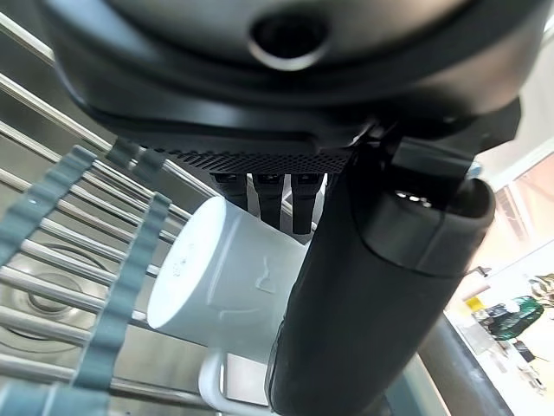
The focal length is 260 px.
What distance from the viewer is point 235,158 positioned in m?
0.084

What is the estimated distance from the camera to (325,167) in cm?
8.7

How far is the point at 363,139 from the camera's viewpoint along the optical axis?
0.204 feet

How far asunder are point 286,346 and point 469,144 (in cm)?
7.8

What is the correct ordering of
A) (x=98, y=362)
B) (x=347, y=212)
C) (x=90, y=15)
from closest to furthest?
1. (x=90, y=15)
2. (x=347, y=212)
3. (x=98, y=362)

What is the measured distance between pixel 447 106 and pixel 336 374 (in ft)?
0.257

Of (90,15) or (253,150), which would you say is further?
(253,150)

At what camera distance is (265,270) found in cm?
11.1

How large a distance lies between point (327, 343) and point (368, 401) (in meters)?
0.030

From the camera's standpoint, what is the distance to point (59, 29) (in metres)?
0.042

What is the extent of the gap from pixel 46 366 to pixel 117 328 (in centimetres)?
3.5

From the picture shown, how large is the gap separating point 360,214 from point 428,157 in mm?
19

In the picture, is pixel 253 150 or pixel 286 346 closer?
pixel 253 150

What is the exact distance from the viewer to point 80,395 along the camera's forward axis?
0.114 m

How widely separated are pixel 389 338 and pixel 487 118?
58 millimetres

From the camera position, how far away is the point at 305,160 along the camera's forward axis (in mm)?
82

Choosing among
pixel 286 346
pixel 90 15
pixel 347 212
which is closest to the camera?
pixel 90 15

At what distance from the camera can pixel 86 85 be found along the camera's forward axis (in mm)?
49

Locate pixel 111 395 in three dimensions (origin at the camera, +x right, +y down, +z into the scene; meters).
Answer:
(-0.092, 0.091, 0.135)

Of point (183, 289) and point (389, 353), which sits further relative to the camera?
point (183, 289)

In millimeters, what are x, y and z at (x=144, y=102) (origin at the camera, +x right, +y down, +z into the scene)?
(-28, -23, 52)

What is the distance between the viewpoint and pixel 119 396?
0.451 feet

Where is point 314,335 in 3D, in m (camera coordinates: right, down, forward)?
(0.008, 0.035, 0.079)
